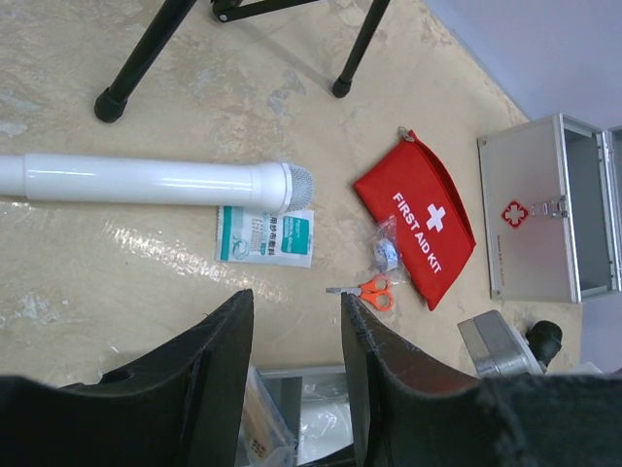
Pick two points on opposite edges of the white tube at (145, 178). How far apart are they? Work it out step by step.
Physical size ≈ 3.1 cm
Endpoints: (145, 202), (146, 159)
Apparent size = √((146 - 145)² + (202 - 159)²) = 43 px
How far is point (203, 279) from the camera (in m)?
0.321
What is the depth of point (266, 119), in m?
0.370
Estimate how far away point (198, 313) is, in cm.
31.6
